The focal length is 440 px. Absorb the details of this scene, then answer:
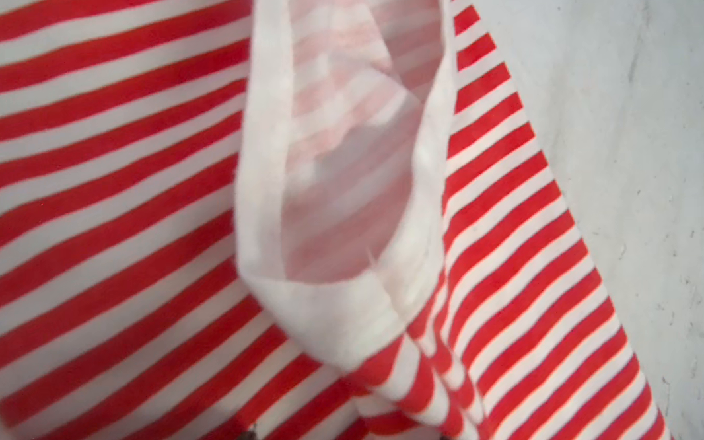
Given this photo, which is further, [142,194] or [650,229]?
[650,229]

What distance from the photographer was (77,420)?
82 mm

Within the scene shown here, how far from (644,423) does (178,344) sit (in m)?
0.14

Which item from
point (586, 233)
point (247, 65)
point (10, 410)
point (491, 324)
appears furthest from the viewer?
point (586, 233)

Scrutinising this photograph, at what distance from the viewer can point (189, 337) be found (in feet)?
0.30

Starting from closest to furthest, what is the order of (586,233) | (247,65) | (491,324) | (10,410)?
(10,410) → (247,65) → (491,324) → (586,233)

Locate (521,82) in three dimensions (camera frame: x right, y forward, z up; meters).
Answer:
(0.055, 0.141, 0.042)

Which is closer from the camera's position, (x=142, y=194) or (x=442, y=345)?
(x=142, y=194)

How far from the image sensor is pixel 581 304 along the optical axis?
0.453ft

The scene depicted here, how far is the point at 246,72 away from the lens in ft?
0.32

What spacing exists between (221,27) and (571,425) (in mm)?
139

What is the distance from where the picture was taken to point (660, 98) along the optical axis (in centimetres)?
16.7

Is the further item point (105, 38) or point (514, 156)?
point (514, 156)

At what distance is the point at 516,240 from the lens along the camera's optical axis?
0.13 metres

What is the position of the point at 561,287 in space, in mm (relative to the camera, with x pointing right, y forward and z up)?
(64, 136, -19)

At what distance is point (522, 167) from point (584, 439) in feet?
0.26

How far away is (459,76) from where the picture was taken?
0.424 ft

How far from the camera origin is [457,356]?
4.56 inches

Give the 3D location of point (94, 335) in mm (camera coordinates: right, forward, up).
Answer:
(-48, 84, -20)

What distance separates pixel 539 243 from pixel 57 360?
0.12 meters

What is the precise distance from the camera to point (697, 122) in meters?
0.17

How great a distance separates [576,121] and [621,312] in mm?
62

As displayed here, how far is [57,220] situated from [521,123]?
0.12 meters
